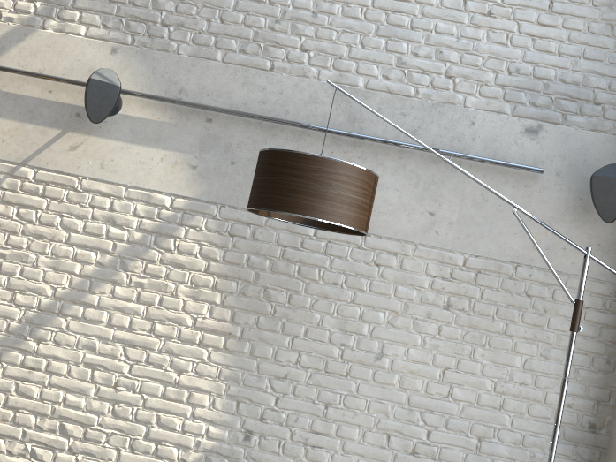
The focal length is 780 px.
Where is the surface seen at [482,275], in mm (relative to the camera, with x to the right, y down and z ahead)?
(932, 236, 4123)

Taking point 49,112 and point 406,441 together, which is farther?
point 49,112

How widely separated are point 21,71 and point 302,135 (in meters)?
1.63

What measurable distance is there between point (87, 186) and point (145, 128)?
0.46 metres

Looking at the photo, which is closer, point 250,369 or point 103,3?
point 250,369

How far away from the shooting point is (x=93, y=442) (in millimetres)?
4317

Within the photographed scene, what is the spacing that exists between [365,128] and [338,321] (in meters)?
1.06

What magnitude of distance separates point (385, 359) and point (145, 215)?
5.05 ft

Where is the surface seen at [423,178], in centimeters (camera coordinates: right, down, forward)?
(63, -28, 421)

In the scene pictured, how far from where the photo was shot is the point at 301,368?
13.8 ft

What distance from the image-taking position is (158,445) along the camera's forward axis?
4270 mm

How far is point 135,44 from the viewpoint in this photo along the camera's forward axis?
4.50 m

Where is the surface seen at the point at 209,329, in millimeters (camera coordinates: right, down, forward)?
(-528, 535, 4290)

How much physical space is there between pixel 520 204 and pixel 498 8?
1100mm

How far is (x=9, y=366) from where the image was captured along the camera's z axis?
4417 mm

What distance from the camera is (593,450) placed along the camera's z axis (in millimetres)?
3974

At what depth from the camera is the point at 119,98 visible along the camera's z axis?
447 cm

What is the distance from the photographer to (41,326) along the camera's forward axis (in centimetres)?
442

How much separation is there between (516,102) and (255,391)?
2.10 m

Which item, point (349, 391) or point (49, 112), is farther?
point (49, 112)

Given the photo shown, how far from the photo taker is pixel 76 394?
4355mm
